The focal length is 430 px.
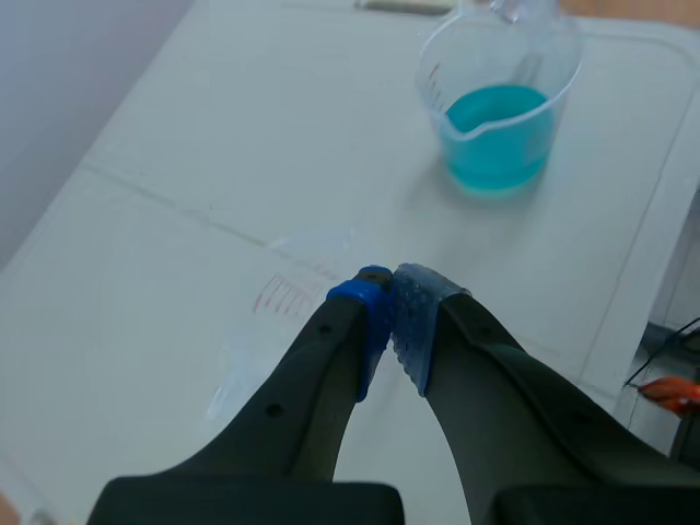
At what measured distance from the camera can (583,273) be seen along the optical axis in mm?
265

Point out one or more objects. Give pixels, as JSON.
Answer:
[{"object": "blue beaker", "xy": [498, 121]}]

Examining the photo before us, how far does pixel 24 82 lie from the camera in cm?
51.9

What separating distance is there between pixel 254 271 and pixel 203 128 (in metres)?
0.18

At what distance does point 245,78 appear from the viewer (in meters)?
0.44

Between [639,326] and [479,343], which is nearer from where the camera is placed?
[479,343]

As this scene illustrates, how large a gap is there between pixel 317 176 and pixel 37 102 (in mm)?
430

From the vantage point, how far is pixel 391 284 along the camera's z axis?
12.5 centimetres

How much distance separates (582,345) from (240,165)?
311mm

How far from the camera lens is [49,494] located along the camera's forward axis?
32.6 centimetres

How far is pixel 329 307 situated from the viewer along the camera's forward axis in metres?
0.10

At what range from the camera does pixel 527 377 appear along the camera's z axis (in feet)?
0.24

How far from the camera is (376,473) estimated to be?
26.2 centimetres

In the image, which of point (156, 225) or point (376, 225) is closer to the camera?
point (376, 225)

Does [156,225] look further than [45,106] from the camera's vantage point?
No

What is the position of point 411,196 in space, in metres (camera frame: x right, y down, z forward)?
(0.044, -0.056, 0.325)

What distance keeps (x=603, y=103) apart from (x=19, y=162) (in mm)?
647

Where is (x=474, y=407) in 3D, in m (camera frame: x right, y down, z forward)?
(0.025, 0.028, 0.088)
